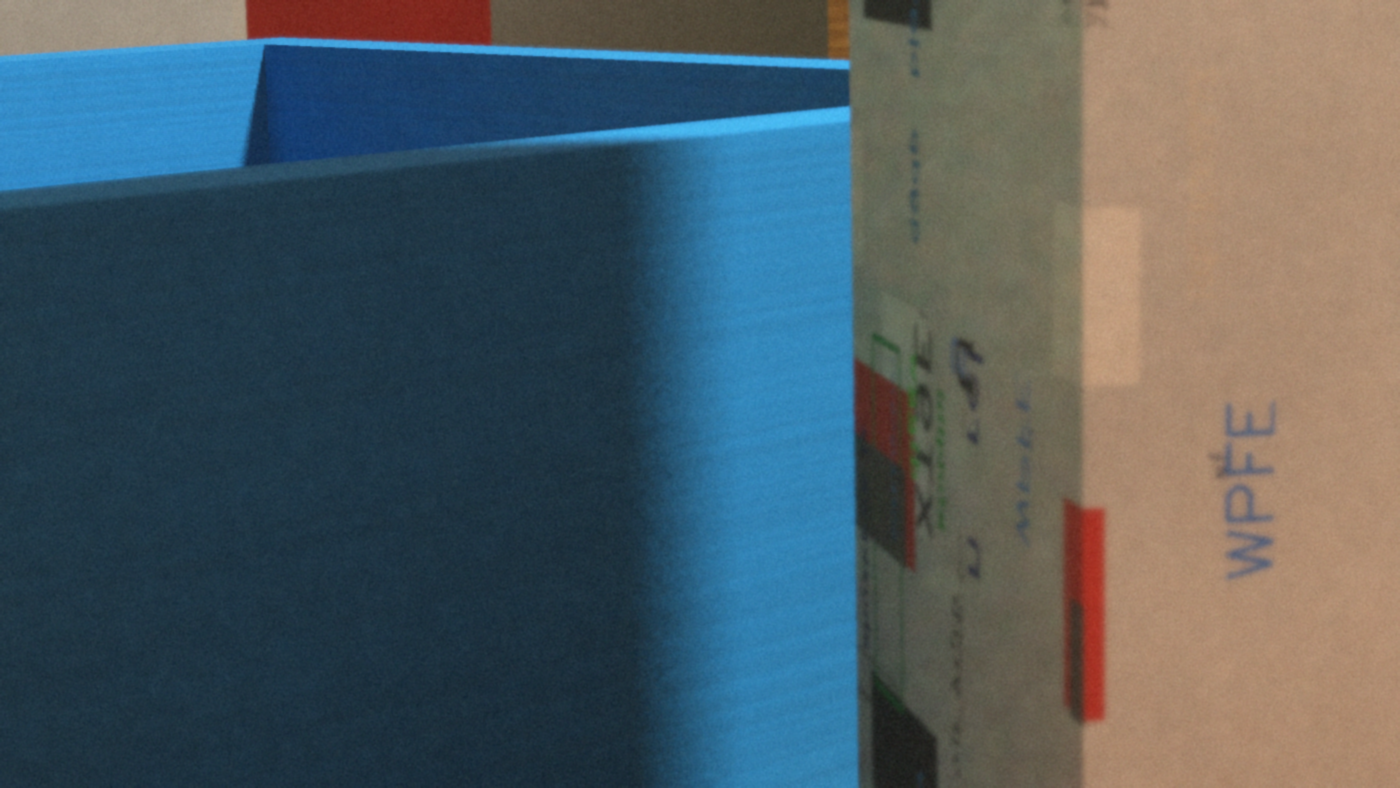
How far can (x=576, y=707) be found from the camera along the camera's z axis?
31.8cm

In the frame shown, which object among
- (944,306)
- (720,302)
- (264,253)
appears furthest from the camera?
(720,302)

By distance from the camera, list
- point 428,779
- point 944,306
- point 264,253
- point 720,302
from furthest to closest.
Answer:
point 720,302
point 428,779
point 264,253
point 944,306

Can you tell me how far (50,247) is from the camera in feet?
0.883

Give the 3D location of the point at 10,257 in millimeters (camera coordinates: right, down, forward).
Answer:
(-58, -11, 267)

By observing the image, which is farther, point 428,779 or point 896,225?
point 428,779

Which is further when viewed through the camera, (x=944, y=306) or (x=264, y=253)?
(x=264, y=253)

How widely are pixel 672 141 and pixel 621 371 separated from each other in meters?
0.024

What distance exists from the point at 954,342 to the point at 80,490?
0.077 meters

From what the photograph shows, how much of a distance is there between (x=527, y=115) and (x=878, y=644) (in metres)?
0.195

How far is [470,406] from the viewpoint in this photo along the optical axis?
0.998 ft

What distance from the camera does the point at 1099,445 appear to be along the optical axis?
22.3 cm

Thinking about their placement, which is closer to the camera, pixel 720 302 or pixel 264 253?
pixel 264 253

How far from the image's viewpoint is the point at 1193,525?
22.5 centimetres

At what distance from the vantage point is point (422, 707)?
0.304m

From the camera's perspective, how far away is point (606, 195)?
31.4cm

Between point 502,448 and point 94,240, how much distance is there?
52mm

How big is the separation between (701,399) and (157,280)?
69 millimetres

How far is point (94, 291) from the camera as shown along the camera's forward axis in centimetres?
27.3

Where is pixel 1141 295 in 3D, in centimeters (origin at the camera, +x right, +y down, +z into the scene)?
(3.1, -0.7, 22.2)

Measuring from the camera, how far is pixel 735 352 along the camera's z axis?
1.080ft

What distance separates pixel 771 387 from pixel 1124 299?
114mm

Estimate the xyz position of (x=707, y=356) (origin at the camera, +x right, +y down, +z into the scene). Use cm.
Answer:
(0.1, -0.4, 32.6)
